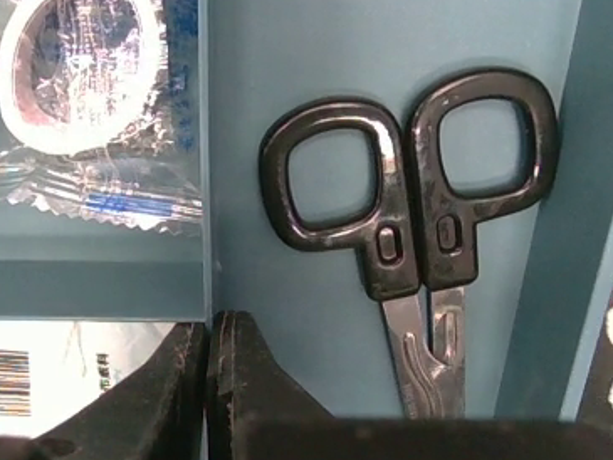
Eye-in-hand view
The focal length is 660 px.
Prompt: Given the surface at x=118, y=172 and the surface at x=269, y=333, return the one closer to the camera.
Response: The surface at x=118, y=172.

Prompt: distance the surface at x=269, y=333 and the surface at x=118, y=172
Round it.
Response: 0.05 meters.

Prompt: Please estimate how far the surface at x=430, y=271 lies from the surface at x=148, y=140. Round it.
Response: 0.07 meters.

